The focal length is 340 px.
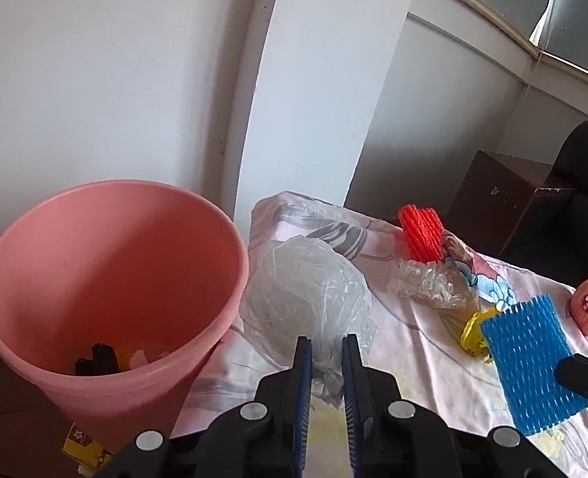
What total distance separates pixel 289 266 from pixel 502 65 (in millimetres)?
1360

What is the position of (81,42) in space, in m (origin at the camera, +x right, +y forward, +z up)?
(-0.368, 0.421, 0.336)

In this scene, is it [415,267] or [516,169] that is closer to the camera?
[415,267]

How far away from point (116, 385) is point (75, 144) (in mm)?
552

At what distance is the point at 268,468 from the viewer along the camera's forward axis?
0.062 metres

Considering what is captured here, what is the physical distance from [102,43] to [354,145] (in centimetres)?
54.6

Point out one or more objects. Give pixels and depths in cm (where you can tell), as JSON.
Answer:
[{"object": "crumpled clear plastic bag", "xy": [309, 298]}, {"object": "pink bin", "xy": [55, 284], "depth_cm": 28.7}, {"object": "net", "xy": [532, 361]}]

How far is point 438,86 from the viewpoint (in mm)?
994

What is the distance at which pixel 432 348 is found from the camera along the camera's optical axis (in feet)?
0.880

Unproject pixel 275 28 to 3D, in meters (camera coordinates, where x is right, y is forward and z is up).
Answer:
(-0.037, 0.475, 0.340)

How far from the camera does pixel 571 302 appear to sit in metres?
0.343

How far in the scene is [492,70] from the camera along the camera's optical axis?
1040 millimetres

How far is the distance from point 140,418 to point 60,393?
0.217 ft

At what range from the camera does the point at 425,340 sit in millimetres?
273

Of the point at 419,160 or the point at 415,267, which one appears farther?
the point at 419,160

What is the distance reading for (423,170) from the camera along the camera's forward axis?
1230 mm

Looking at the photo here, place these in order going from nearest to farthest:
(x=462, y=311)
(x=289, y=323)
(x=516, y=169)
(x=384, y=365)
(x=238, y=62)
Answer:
(x=289, y=323)
(x=384, y=365)
(x=462, y=311)
(x=238, y=62)
(x=516, y=169)

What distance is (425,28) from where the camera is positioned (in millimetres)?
821
